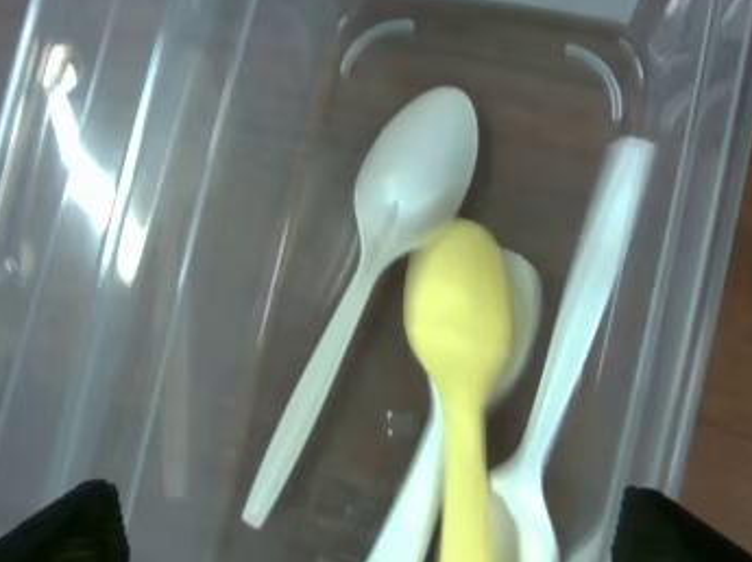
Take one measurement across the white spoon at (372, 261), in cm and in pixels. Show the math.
Real size ≈ 17.0 cm
Endpoints: (244, 517), (458, 91)
Size in pixels = √((458 − 244)² + (517 − 91)²) = 477 px
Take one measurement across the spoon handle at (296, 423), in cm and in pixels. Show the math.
Real size ≈ 10.3 cm
Endpoints: (250, 523), (370, 264)
Size in pixels = √((370 − 250)² + (523 − 264)²) = 285 px
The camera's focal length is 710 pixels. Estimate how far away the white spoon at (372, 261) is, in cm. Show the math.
Distance = focal length × real size ÷ size in pixels = 710 × 17.0 ÷ 477 = 25.3 cm
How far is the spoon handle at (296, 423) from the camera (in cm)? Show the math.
Distance = focal length × real size ÷ size in pixels = 710 × 10.3 ÷ 285 = 25.7 cm
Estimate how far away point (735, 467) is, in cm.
22.7
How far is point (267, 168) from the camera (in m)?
0.263
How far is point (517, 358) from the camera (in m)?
0.222
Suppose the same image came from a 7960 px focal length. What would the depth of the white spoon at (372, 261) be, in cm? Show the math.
Distance = focal length × real size ÷ size in pixels = 7960 × 17.0 ÷ 477 = 283.7 cm
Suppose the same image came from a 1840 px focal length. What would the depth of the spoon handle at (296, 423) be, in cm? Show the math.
Distance = focal length × real size ÷ size in pixels = 1840 × 10.3 ÷ 285 = 66.5 cm
